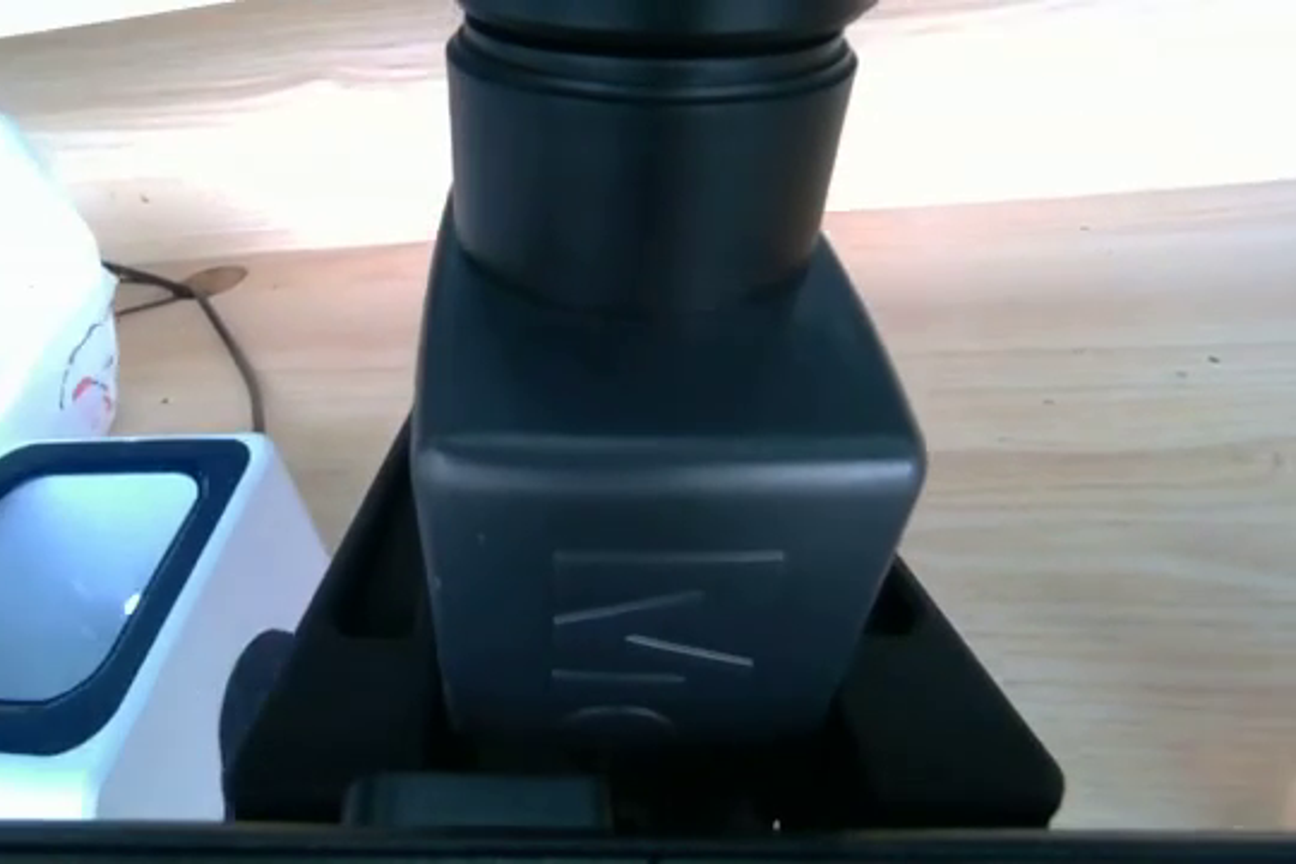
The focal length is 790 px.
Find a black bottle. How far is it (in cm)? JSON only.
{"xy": [673, 457], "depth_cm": 5.5}
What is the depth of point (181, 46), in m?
0.432
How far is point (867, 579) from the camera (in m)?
0.061
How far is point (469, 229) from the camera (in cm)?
6.9
